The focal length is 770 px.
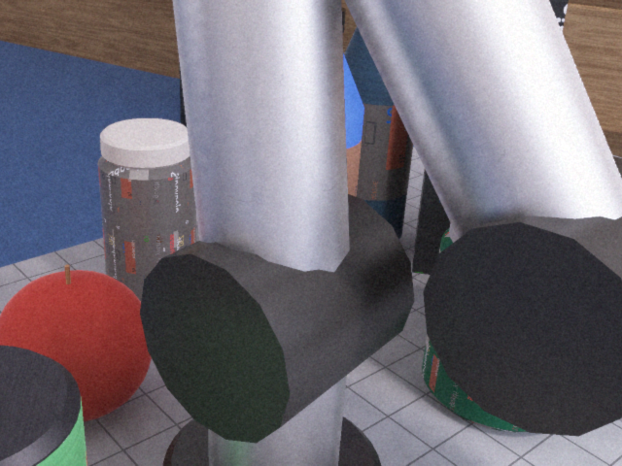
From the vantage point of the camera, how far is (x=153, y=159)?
457mm

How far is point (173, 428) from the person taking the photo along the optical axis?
15.88 inches

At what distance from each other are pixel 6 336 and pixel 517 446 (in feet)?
0.88

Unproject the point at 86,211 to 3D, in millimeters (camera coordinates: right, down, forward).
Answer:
(-751, -73, 2534)

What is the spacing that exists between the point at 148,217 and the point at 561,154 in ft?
0.96

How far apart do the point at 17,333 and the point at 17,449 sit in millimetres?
146

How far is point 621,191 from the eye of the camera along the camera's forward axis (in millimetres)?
251

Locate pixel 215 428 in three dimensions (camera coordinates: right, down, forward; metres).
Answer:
(-0.036, 0.074, 0.288)

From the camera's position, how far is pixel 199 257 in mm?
260

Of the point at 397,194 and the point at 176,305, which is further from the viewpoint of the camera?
the point at 397,194

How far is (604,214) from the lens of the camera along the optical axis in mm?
244

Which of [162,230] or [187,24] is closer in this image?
[187,24]

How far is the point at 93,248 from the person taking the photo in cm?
57.6

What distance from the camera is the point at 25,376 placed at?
0.26 meters

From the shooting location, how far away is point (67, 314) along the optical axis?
14.47 inches

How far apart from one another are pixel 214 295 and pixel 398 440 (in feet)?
0.61

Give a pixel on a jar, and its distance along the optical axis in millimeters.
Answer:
[145,196], 464 millimeters

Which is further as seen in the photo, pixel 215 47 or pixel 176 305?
pixel 176 305
